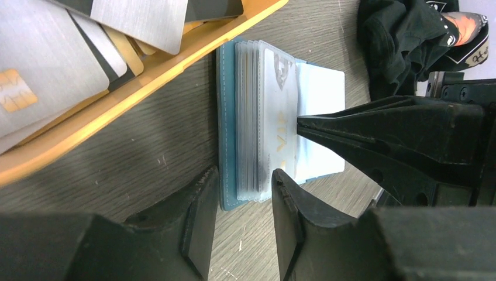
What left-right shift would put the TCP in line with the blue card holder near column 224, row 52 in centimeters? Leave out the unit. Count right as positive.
-1.1

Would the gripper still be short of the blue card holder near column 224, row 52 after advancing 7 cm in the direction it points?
no

